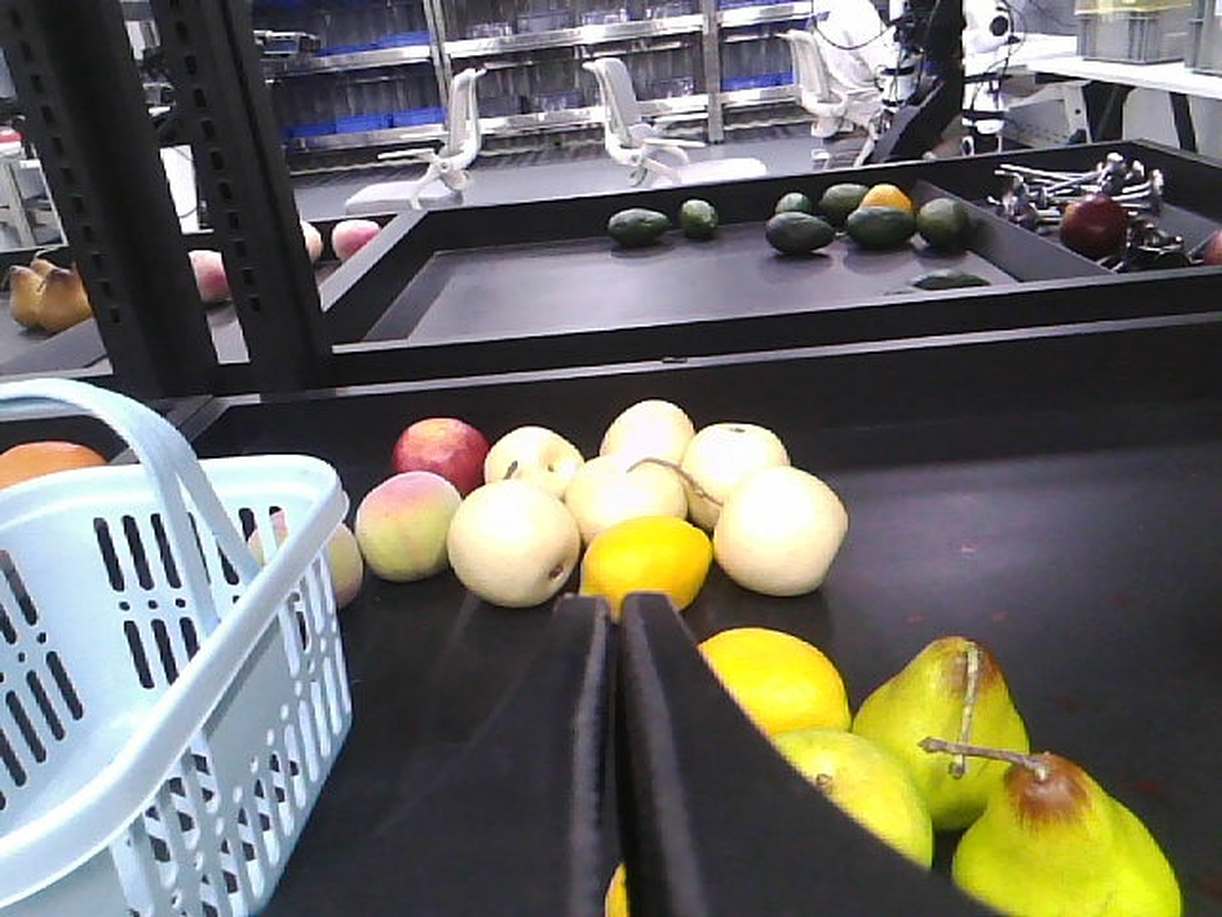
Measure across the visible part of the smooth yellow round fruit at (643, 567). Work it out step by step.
True size ~ 8.1 cm
Edge pixels: (581, 567), (709, 567)
Size in the image = 709 - 581 = 128 px
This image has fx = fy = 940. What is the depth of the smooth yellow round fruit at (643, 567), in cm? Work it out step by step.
Distance = focal length * true size / size in the image = 940 * 8.1 / 128 = 59.5 cm
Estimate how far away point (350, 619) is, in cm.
63.6
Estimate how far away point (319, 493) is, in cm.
45.7
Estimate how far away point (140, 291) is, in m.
0.863
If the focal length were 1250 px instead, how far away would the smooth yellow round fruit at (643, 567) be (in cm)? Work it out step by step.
Distance = focal length * true size / size in the image = 1250 * 8.1 / 128 = 79.1 cm
